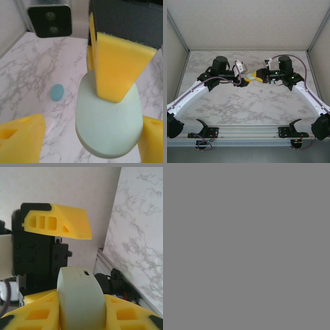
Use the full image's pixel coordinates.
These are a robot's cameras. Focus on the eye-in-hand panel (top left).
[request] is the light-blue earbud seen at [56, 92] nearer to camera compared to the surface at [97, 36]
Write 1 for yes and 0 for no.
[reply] 0
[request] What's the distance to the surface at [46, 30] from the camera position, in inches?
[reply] It's 5.6 inches away.
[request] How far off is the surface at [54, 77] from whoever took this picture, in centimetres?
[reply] It's about 51.9 centimetres away.
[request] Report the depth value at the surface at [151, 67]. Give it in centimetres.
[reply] That's 52.3 centimetres.
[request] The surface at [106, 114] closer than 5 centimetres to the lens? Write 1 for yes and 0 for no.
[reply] 0
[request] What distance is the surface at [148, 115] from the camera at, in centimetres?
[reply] The camera is 39.7 centimetres from the surface at [148, 115].
